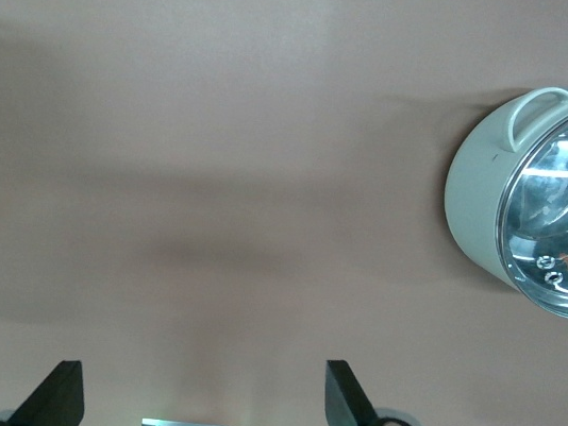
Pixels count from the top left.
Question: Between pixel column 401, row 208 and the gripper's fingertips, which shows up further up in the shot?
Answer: pixel column 401, row 208

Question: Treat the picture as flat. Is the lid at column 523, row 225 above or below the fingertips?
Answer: above

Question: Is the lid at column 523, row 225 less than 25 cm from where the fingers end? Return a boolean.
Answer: false

